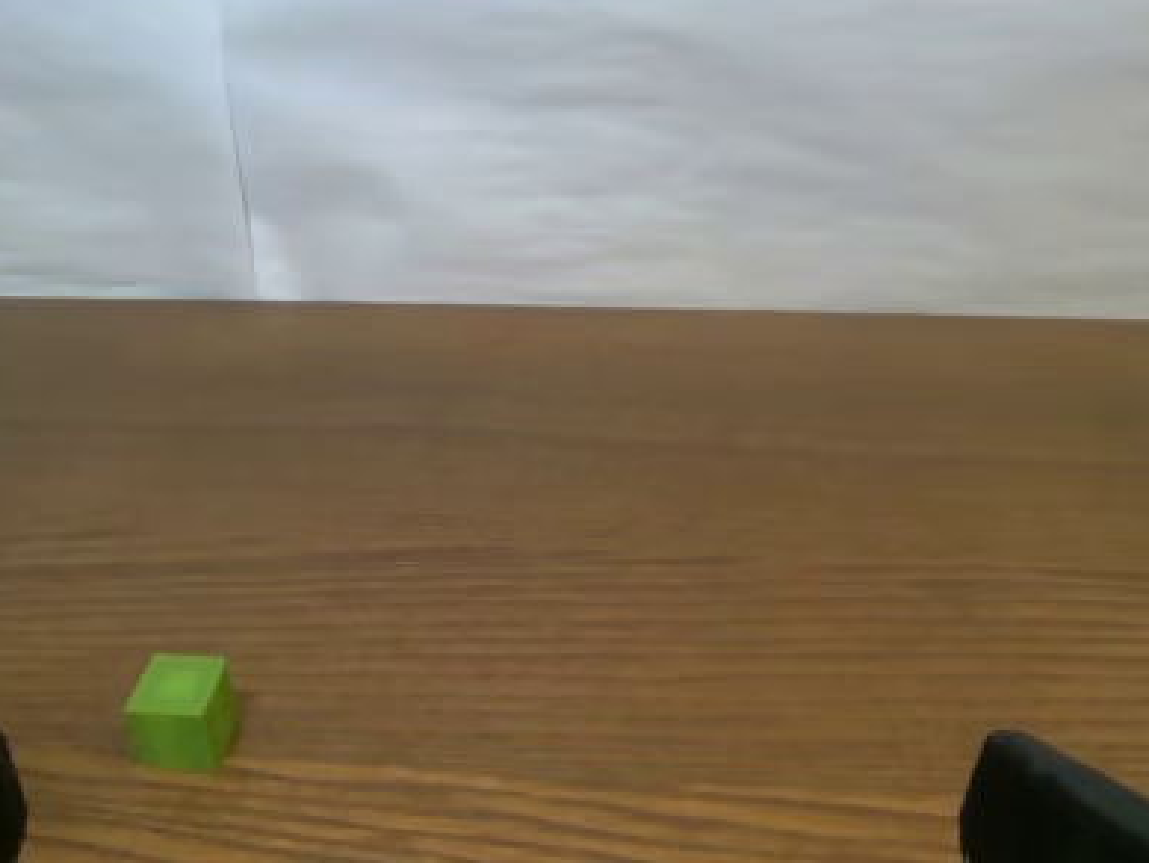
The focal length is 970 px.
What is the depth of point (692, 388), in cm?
53.0
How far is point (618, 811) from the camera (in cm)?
30.0
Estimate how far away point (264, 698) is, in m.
0.34
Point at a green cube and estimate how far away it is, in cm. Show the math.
Position in the image: (184, 707)
Edge pixels: (183, 657), (183, 769)
Size in pixels = 769 - 657 = 112 px
True size ≈ 3.6 cm
Distance = focal length × true size / size in pixels = 970 × 3.6 / 112 = 31.2 cm
